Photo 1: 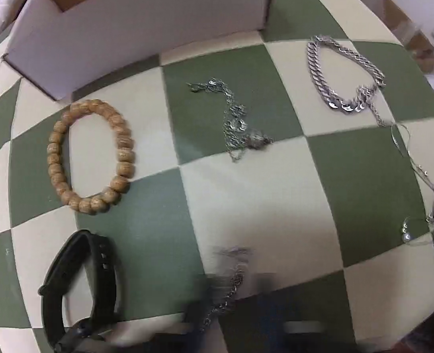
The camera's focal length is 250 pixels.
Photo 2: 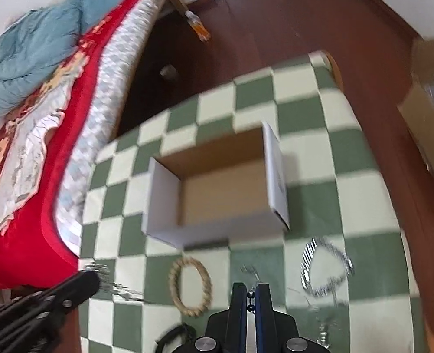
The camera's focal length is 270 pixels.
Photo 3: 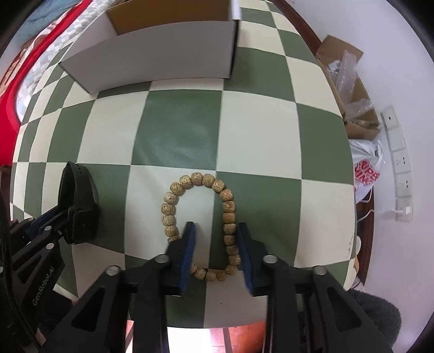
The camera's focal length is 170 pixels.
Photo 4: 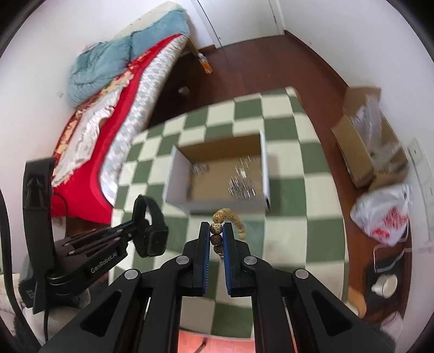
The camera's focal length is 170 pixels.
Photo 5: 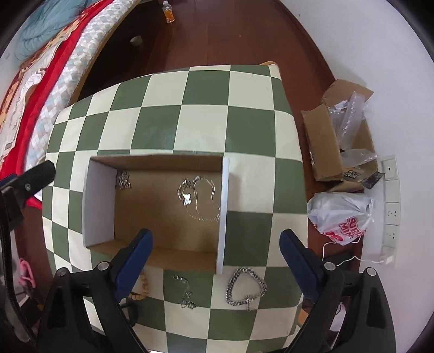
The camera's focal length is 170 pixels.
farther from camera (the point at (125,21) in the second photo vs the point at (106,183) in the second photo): the point at (125,21) in the second photo
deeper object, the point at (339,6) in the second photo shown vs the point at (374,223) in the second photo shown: the point at (339,6) in the second photo shown
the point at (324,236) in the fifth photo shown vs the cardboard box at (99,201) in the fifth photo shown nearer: the cardboard box at (99,201) in the fifth photo shown
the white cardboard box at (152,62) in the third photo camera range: 11.9 cm
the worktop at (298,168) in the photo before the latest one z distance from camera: 29.7 cm
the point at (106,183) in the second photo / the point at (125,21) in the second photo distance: 104.2 cm
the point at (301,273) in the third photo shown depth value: 6.4 cm
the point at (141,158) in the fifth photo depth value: 18.2 cm
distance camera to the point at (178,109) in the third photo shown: 14.2 cm
